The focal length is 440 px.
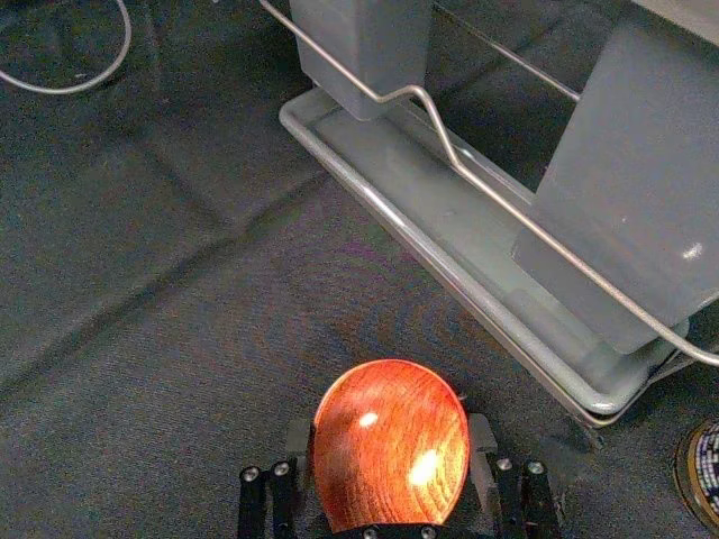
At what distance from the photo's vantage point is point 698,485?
0.162 m

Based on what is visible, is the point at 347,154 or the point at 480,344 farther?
the point at 347,154

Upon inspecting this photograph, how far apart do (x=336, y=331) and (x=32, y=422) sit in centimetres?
14.6

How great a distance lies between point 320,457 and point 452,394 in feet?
0.191

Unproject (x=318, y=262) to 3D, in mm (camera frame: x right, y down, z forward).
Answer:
(-21, -4, 236)

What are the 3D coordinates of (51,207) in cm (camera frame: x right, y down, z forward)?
(-18.4, -3.8, 26.3)

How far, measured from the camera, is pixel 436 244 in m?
0.229

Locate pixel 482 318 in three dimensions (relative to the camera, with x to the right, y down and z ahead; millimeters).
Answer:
(59, 23, 210)

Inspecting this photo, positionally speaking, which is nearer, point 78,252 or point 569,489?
point 569,489

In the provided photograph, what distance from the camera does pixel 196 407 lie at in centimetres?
20.3

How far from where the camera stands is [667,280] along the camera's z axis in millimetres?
127

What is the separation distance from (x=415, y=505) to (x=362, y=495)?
20mm

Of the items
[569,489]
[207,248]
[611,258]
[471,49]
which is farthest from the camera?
[471,49]

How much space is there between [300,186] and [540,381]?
0.539ft

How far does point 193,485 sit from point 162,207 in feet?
0.506

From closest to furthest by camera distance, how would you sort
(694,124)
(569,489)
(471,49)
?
1. (694,124)
2. (569,489)
3. (471,49)

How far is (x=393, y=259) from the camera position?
0.765 feet

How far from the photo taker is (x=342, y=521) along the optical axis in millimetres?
169

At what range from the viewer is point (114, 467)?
0.629 ft

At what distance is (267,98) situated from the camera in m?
0.296

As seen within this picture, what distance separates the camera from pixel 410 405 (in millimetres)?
177

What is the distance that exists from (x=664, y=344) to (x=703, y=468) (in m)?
0.050

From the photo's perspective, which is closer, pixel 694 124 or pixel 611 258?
pixel 694 124
